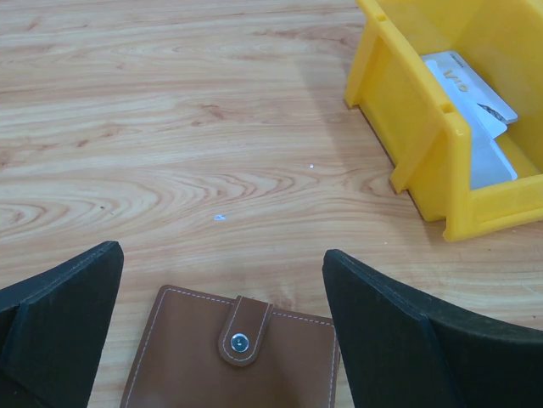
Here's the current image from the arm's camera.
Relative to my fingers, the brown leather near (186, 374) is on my left.
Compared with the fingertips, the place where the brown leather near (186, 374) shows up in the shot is lower.
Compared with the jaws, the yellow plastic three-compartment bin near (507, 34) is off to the right.
